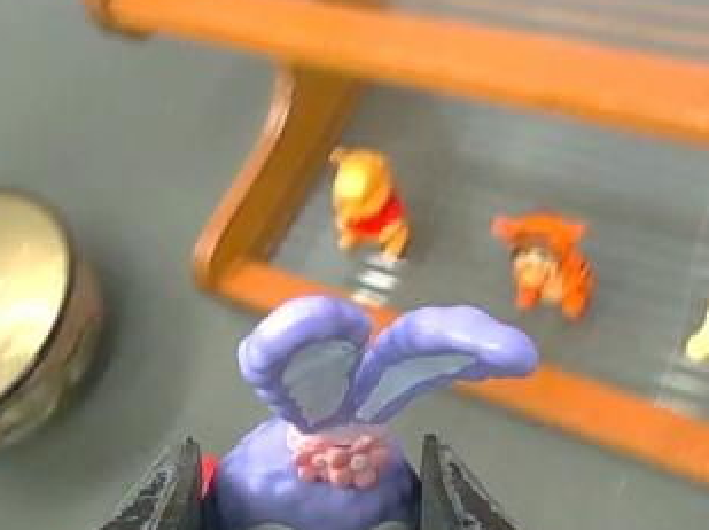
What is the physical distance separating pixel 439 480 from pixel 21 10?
22.92 inches

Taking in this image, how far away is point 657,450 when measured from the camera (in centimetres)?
31.9

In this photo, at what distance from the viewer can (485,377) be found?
121 millimetres

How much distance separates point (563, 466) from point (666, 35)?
0.573ft

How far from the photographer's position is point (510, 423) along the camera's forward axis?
0.37 meters

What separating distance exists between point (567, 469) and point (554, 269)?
0.08 meters

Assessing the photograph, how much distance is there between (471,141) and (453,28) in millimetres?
176

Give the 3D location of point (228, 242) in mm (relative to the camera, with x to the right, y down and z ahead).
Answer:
(-58, -10, 415)

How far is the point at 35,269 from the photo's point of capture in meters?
0.43

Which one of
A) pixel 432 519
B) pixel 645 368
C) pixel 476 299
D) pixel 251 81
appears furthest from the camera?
pixel 251 81

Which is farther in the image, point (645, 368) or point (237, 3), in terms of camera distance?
point (645, 368)

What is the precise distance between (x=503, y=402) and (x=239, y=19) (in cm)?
17.3

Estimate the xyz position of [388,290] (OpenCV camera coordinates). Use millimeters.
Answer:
(16, 12, 409)

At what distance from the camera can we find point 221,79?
1.708 feet

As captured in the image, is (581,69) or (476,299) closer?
(581,69)

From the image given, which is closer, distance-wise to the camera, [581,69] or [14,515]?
[581,69]

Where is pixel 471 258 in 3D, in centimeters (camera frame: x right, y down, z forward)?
(5.2, -0.3, 40.5)

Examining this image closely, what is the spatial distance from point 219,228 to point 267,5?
137 millimetres

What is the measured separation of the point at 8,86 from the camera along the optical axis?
0.58 meters

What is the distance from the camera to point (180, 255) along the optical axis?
18.28 inches

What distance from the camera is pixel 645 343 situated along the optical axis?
0.36 m

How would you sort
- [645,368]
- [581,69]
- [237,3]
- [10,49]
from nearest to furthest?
[581,69] < [237,3] < [645,368] < [10,49]

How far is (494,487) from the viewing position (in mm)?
354
